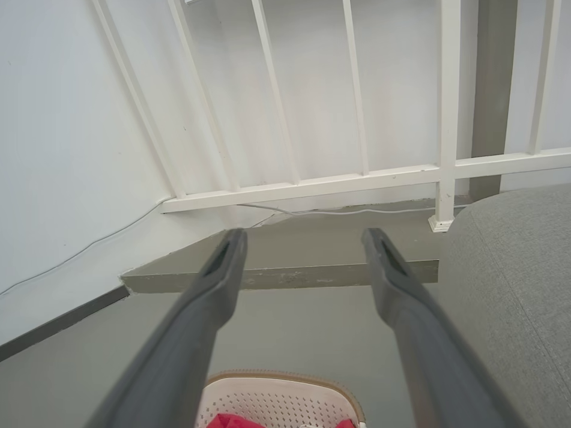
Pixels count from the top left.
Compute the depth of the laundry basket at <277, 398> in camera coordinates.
46.5 centimeters.
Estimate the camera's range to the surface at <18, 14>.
63.7 centimeters.
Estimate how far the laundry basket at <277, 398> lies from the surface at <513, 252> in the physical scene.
39.7 centimeters.
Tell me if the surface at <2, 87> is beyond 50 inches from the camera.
No.
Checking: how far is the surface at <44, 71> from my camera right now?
69.7 centimeters.
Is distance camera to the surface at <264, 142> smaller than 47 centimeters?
No.
